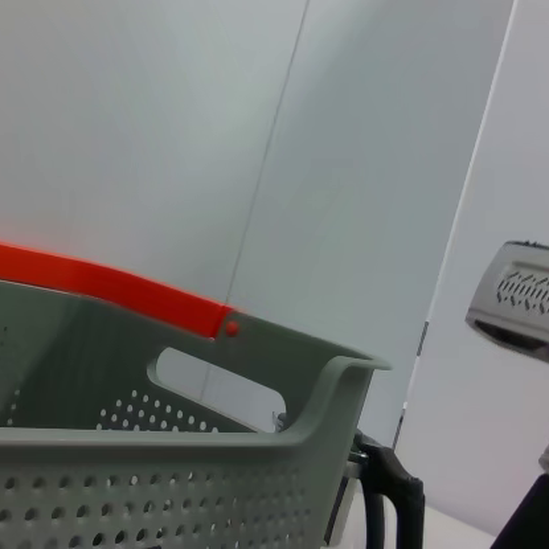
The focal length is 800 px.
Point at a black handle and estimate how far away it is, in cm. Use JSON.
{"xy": [385, 476], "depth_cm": 55.6}
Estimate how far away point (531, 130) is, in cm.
92.5
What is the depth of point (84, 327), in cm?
55.3
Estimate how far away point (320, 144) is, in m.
0.748
